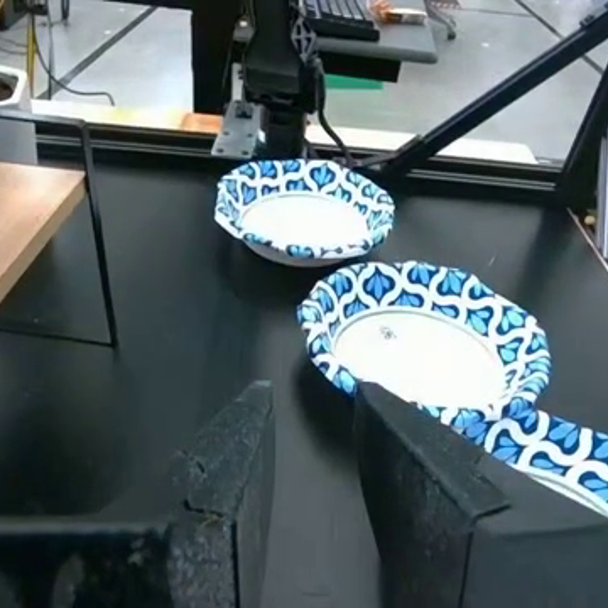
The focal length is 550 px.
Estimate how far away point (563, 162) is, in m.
0.70
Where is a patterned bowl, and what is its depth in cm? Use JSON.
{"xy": [301, 208], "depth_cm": 59.2}
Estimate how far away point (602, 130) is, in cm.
62.8
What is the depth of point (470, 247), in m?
0.59
